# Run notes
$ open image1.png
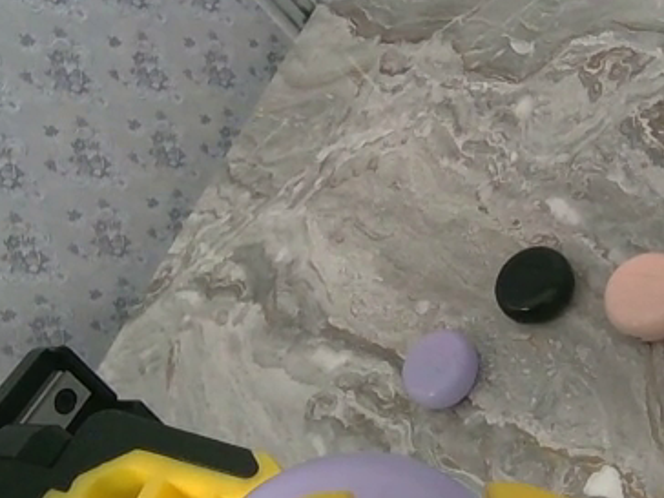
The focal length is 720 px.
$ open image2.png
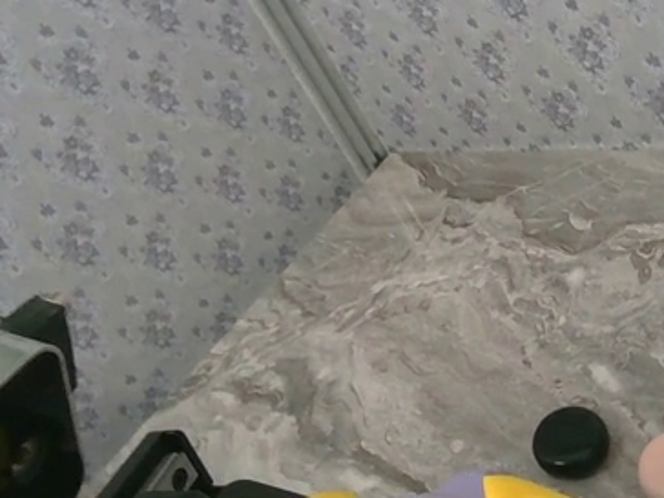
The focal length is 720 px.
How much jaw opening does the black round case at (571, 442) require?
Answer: 4.8 cm
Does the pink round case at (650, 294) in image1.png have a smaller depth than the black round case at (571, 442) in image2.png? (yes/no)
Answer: yes
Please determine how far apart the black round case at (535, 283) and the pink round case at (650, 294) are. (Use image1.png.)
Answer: 7.0 cm
